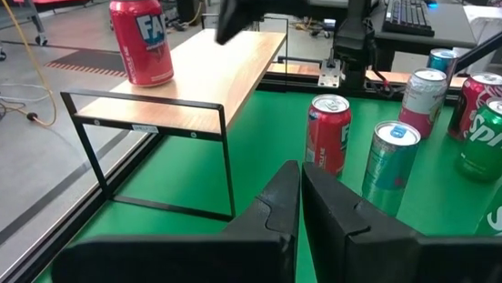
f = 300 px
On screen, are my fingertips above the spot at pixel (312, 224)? Yes.
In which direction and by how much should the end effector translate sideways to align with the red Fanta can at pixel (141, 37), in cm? For the red Fanta can at pixel (141, 37): 18.2 cm left.
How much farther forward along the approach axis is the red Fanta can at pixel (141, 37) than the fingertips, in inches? The red Fanta can at pixel (141, 37) is 11.7 in ahead.
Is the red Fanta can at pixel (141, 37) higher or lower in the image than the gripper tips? The red Fanta can at pixel (141, 37) is higher in the image.
